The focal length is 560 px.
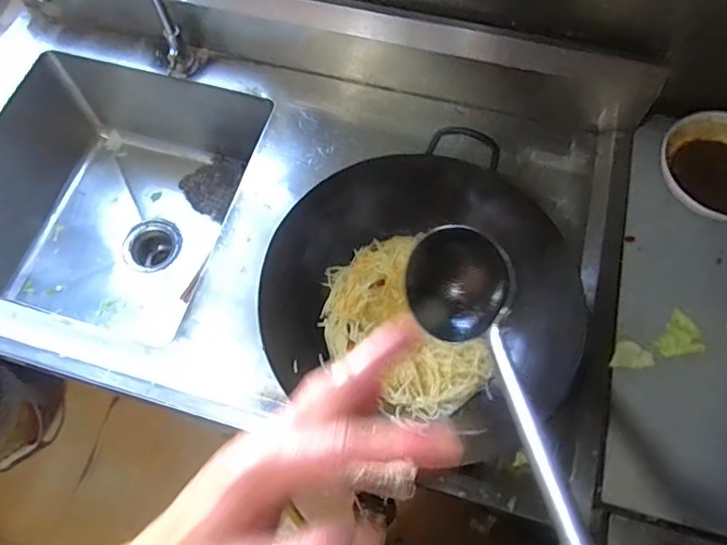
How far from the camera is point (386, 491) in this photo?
0.554m

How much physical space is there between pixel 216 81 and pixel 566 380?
0.749 metres

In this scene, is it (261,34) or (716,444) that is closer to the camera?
(716,444)

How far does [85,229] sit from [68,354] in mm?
270

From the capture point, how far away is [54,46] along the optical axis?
0.970 meters

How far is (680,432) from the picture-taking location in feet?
2.528

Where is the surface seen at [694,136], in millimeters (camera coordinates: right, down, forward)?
(522, -216, 885)

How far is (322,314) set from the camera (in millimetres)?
754

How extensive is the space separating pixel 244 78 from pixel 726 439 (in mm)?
924

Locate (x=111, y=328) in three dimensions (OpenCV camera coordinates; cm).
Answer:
(-56.8, 12.6, 124.8)

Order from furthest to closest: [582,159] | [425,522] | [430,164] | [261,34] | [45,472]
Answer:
[45,472], [425,522], [261,34], [582,159], [430,164]

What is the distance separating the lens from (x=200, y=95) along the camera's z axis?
3.954 ft

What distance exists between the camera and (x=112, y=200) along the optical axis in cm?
120.3

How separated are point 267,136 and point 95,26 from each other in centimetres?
40.4

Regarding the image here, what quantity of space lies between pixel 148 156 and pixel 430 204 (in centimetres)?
71.9

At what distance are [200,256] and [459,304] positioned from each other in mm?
871

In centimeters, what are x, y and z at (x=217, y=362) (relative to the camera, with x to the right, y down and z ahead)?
(-35.5, 22.0, 136.0)

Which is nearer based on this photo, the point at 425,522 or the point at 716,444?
the point at 716,444

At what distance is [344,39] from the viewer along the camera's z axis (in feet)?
3.141

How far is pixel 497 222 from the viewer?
713 mm

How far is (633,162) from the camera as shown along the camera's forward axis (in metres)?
0.874

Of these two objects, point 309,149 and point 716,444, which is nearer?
point 716,444

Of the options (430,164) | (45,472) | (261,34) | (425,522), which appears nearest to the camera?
(430,164)
